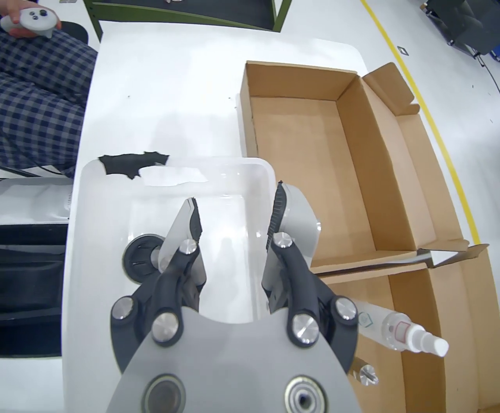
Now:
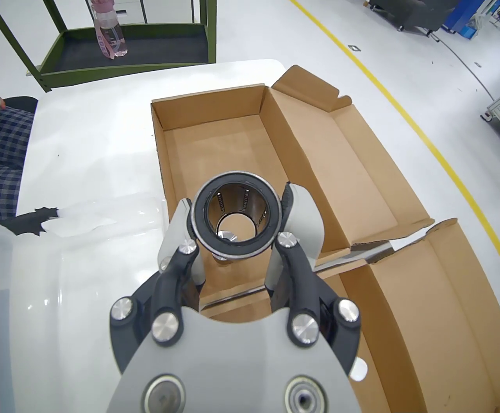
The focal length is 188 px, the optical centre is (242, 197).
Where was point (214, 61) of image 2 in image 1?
[279, 30]
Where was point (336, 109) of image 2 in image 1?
[403, 115]
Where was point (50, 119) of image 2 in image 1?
[119, 54]
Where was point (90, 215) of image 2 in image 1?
[193, 170]
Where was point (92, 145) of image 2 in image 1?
[166, 93]
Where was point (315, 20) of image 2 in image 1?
[369, 10]
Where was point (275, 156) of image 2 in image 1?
[346, 148]
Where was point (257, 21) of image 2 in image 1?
out of view
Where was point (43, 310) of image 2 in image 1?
[112, 255]
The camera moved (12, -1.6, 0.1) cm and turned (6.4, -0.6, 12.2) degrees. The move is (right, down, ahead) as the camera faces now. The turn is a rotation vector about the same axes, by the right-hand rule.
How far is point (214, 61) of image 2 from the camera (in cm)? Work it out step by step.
Same point in image 1: (279, 30)
Lens distortion: too large to triangulate
Depth by eye ~ 67.4 cm
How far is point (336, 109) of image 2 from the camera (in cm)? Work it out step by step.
Same point in image 1: (403, 115)
Lens distortion: too large to triangulate
Depth by eye ~ 44.2 cm
